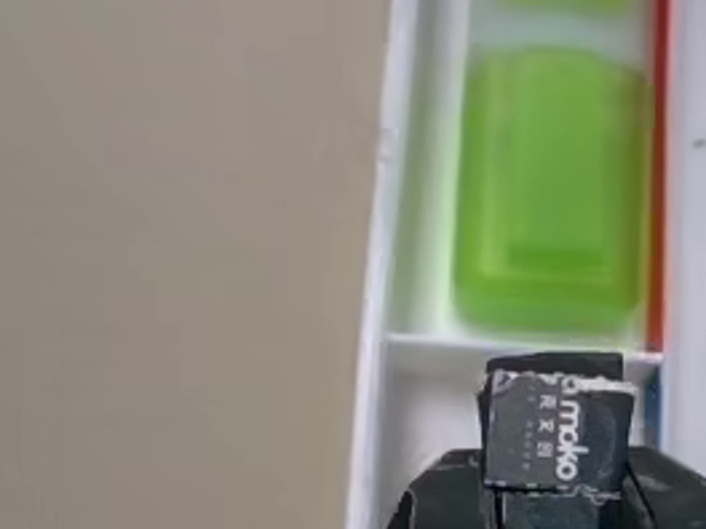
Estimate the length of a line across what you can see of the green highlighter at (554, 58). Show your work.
Real size: about 2.5 cm
Edge pixels: (471, 55), (648, 62)
Size in the image = sqrt((648 - 471)^2 + (62 - 55)^2) = 177 px
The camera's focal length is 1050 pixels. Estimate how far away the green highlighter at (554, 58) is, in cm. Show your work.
Distance from the camera = focal length * real size / size in the image = 1050 * 2.5 / 177 = 14.8 cm
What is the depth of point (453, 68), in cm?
15.2
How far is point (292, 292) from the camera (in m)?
0.148
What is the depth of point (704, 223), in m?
0.148
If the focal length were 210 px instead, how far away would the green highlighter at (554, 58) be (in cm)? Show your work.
Distance from the camera = focal length * real size / size in the image = 210 * 2.5 / 177 = 3.0 cm
